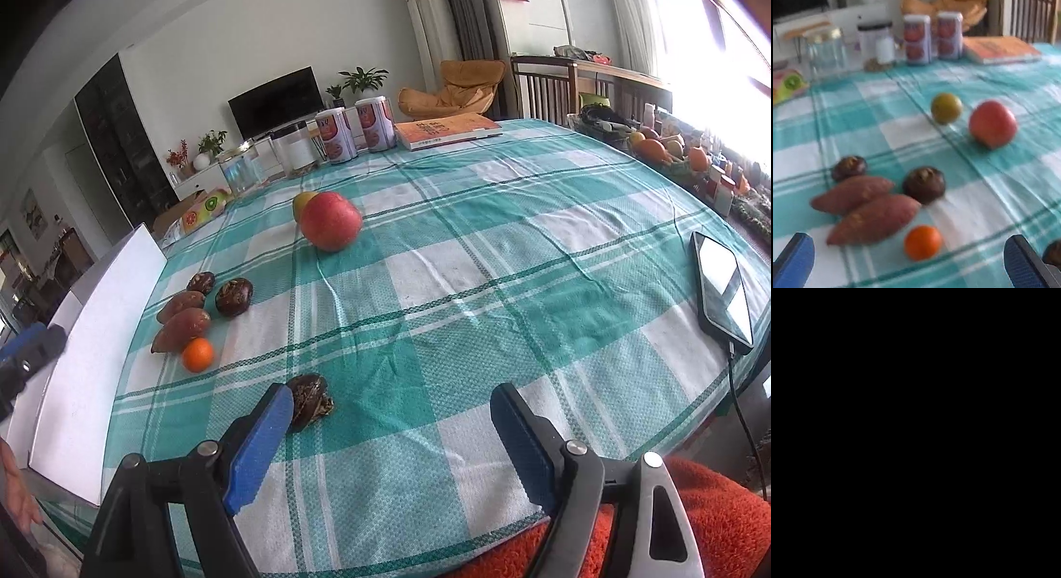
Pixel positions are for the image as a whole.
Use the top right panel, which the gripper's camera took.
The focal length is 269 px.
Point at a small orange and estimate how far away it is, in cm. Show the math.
Location: (922, 242)
Edge pixels: (908, 257), (937, 228)
Apparent size = √((937 − 908)² + (257 − 228)²) = 41 px
Physical size ≈ 3.8 cm
Distance from the camera = focal length × physical size / apparent size = 269 × 3.8 / 41 = 24.9 cm
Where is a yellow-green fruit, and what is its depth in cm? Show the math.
Location: (946, 107)
Edge pixels: (930, 108), (962, 108)
Apparent size = 962 − 930 = 32 px
Physical size ≈ 5.1 cm
Distance from the camera = focal length × physical size / apparent size = 269 × 5.1 / 32 = 42.9 cm
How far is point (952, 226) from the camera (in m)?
0.274
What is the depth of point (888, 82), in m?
0.557
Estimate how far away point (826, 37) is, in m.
0.512
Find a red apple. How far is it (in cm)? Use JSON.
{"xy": [992, 124], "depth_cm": 33.2}
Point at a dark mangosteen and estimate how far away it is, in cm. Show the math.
Location: (848, 167)
Edge pixels: (831, 172), (865, 162)
Apparent size = √((865 − 831)² + (172 − 162)²) = 35 px
Physical size ≈ 4.5 cm
Distance from the camera = focal length × physical size / apparent size = 269 × 4.5 / 35 = 34.6 cm
